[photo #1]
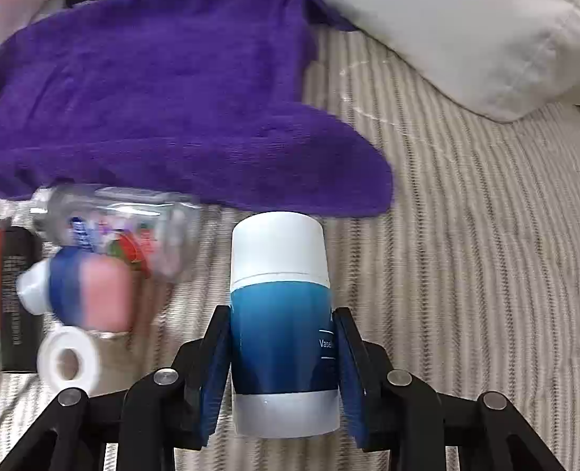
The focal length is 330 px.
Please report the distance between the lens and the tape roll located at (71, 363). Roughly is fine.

I'd estimate 9cm.

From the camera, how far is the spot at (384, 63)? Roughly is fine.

Somewhere near 21cm.

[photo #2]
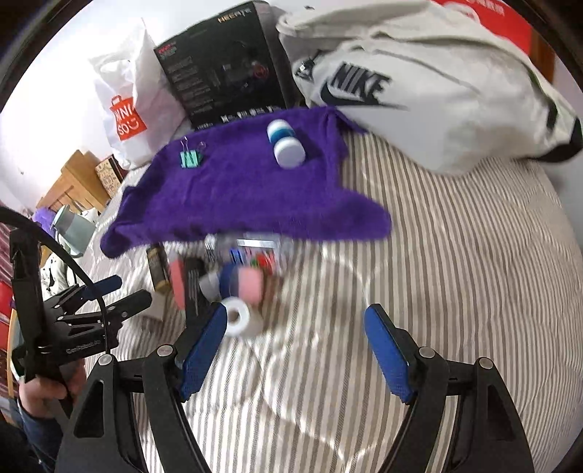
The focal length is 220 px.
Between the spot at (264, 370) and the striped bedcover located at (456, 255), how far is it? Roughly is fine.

About 20cm apart.

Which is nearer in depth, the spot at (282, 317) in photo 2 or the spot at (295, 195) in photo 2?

That's the spot at (282, 317) in photo 2.

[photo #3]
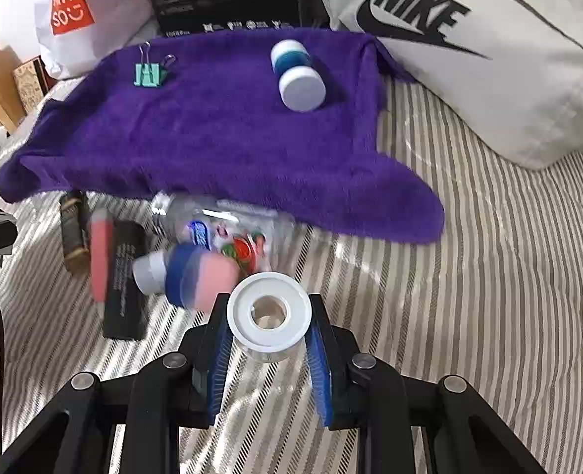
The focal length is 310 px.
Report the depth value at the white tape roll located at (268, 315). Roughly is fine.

11cm, roughly.

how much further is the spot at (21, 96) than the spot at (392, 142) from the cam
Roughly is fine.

33cm.

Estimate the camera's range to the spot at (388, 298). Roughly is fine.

Roughly 16cm.

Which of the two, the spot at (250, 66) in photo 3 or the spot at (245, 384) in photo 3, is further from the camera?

My answer is the spot at (250, 66) in photo 3.

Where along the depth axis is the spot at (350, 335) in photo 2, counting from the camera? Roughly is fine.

It's roughly 16cm from the lens.

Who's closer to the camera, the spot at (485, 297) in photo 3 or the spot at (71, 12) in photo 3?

Pretty sure it's the spot at (485, 297) in photo 3.

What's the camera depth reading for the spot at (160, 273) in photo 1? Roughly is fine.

Close to 13cm.

